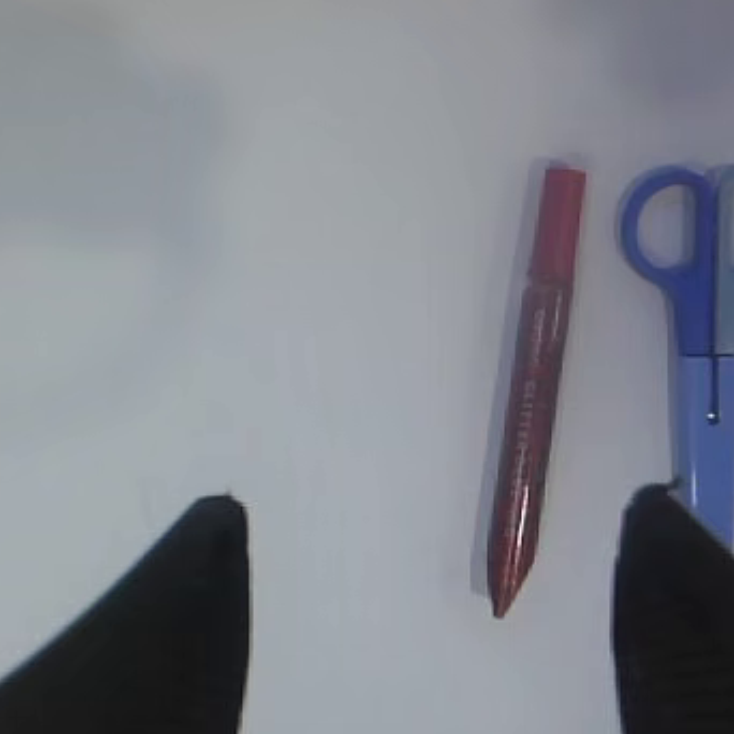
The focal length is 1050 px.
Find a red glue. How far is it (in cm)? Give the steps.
Position in the image: (531, 378)
Edges: (502, 615), (565, 169)
Span in the image = √((565 − 502)² + (615 − 169)²) = 450 px
Real span ≈ 12.9 cm
Distance = focal length × real span ÷ span in the image = 1050 × 12.9 ÷ 450 = 30.1 cm
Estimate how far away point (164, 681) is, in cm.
8.7
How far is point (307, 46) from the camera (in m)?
0.303
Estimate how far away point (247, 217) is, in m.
0.303
